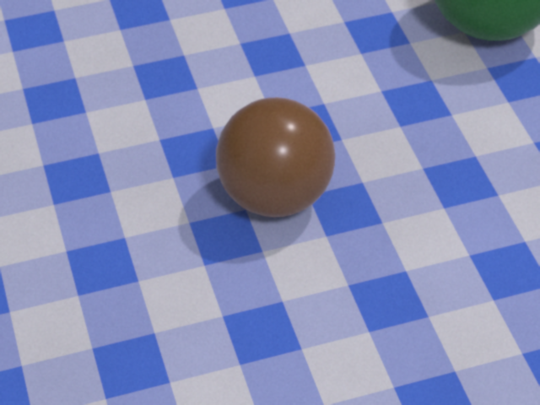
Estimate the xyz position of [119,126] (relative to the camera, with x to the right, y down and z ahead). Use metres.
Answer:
(-0.055, -0.028, 0.496)

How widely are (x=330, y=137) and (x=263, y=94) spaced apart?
0.06 metres

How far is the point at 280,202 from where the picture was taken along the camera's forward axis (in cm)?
44.2

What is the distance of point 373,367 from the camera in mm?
420

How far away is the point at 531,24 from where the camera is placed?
1.652ft

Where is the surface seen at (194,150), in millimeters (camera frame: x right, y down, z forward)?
(-27, -18, 486)

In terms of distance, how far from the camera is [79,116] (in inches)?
19.67

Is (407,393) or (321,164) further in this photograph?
(321,164)

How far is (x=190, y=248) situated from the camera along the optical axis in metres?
0.46

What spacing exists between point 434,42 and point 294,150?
11.4cm

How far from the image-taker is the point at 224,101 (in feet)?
1.65

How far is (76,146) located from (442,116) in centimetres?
13.3

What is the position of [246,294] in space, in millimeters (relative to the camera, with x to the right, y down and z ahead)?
(-7, 30, 441)

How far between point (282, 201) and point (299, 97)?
0.07m

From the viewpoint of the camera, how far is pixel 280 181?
1.434ft

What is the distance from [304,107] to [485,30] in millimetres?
94

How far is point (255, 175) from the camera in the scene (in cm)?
43.8

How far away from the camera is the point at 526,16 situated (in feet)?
1.63

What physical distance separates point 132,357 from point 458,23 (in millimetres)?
181
